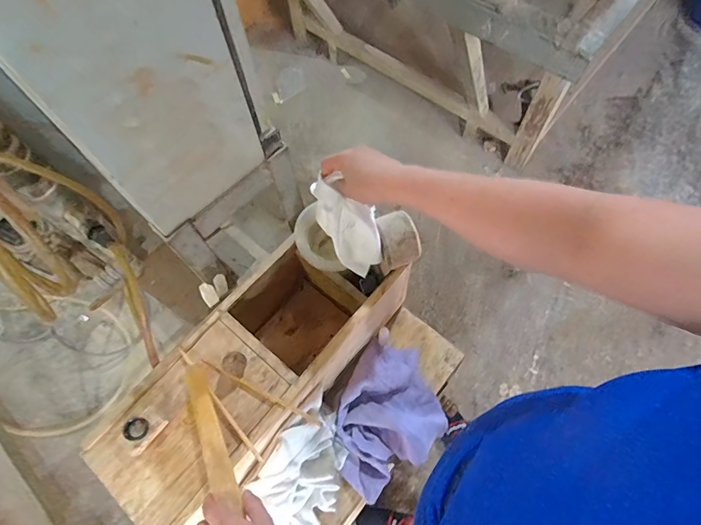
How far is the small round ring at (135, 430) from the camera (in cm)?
55.4
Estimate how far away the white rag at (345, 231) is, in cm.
59.5
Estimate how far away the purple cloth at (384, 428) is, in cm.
71.9
